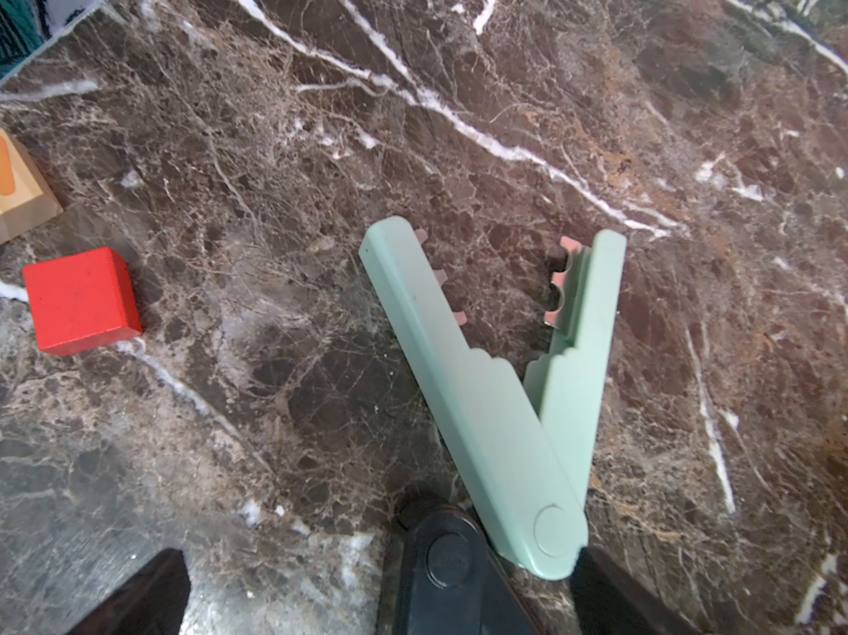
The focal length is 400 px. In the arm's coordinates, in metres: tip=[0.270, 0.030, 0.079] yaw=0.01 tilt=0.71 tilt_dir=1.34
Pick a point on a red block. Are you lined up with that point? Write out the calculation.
Red block: pixel (81, 296)
Going straight down, the gripper lands at: (344, 514)
Offset right in the image ~ -0.097 m
Offset up in the image ~ 0.075 m
Image right, in the arm's axes = (cos(yaw), sin(yaw)) = (cos(0.01), sin(0.01)) = (1.000, 0.010)
Image up, in the arm's axes = (-sin(yaw), cos(yaw)) = (-0.010, 1.000)
Move = offset right * image right + offset up * image up = -0.097 * (1.000, 0.010) + 0.075 * (-0.010, 1.000) = (-0.098, 0.074) m
Goal = tip + move = (0.270, 0.030) + (-0.098, 0.074) = (0.172, 0.104) m
Length of the move = sqrt((-0.098)**2 + 0.074**2) = 0.123 m
Lined up (within 0.02 m)? 0.123 >= 0.02, so no
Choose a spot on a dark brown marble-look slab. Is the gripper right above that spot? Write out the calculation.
Dark brown marble-look slab: pixel (739, 131)
Going straight down, the gripper lands at: (344, 514)
Offset right in the image ~ 0.229 m
Offset up in the image ~ 0.192 m
Image right, in the arm's axes = (cos(yaw), sin(yaw)) = (cos(0.01), sin(0.01)) = (1.000, 0.010)
Image up, in the arm's axes = (-sin(yaw), cos(yaw)) = (-0.010, 1.000)
Move = offset right * image right + offset up * image up = 0.229 * (1.000, 0.010) + 0.192 * (-0.010, 1.000) = (0.227, 0.194) m
Goal = tip + move = (0.270, 0.030) + (0.227, 0.194) = (0.497, 0.224) m
Length of the move = sqrt(0.227**2 + 0.194**2) = 0.299 m
Lined up (within 0.02 m)? 0.299 >= 0.02, so no
